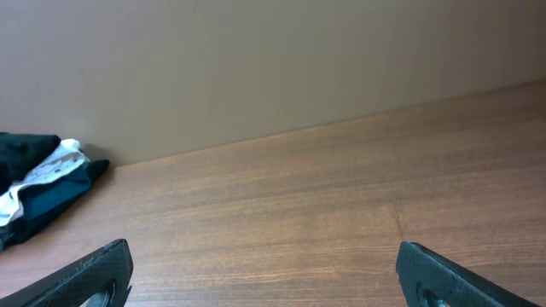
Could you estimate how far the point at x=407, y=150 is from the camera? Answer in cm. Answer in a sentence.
Along the camera's viewing axis, the point at x=407, y=150 is 44.8 centimeters out.
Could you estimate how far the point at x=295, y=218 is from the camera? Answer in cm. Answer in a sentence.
In camera coordinates, the point at x=295, y=218 has a depth of 37.5 centimeters.
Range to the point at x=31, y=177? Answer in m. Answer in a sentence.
Looking through the camera, the point at x=31, y=177 is about 0.540 meters away.
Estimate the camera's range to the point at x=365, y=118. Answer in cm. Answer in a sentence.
The camera sees the point at x=365, y=118 at a depth of 58.9 centimeters.
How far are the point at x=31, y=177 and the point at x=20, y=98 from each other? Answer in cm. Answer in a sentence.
Taking depth into account, the point at x=31, y=177 and the point at x=20, y=98 are 23.8 centimeters apart.
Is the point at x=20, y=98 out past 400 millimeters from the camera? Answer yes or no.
yes
